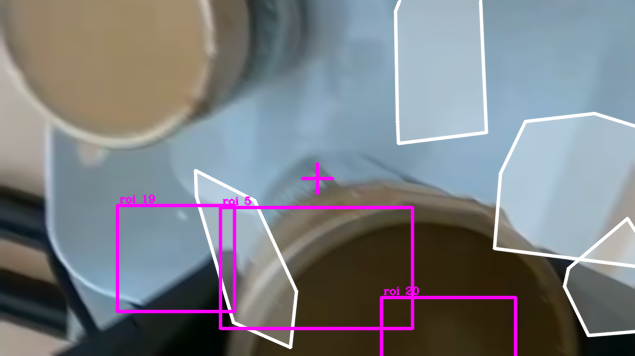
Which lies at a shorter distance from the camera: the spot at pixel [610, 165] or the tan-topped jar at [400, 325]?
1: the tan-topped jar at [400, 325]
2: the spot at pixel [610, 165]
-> 1
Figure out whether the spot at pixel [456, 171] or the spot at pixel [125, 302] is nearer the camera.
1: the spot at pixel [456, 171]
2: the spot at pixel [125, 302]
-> 1
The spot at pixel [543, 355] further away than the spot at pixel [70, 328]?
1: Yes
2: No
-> 2
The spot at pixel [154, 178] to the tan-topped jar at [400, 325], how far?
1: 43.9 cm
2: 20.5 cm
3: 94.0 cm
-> 2
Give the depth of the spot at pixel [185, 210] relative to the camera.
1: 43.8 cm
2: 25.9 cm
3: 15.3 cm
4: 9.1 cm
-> 2
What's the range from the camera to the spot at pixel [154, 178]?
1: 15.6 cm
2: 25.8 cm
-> 2
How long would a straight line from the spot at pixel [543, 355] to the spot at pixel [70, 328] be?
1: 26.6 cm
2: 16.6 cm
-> 1
